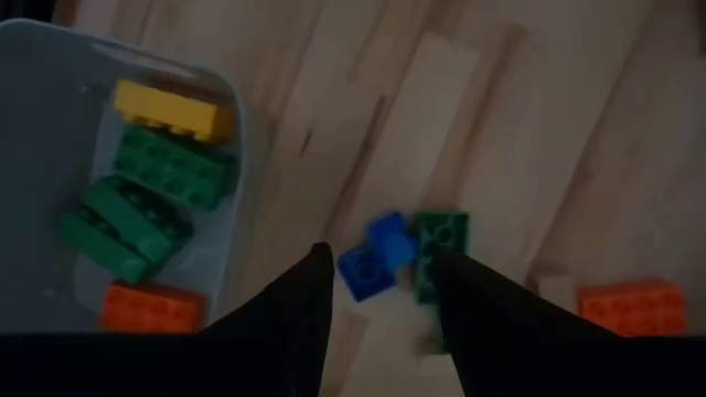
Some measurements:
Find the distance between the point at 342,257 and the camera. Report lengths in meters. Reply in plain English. By my estimate, the point at 342,257 is 0.242 meters from the camera.
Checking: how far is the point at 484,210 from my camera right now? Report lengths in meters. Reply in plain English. The z-distance from the camera to the point at 484,210 is 0.255 meters.
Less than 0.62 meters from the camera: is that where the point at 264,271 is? yep
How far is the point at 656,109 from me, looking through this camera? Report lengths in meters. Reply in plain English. The point at 656,109 has a depth from the camera of 0.244 meters.
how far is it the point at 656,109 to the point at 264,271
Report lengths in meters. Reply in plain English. The distance separating the point at 656,109 and the point at 264,271 is roughly 0.300 meters.
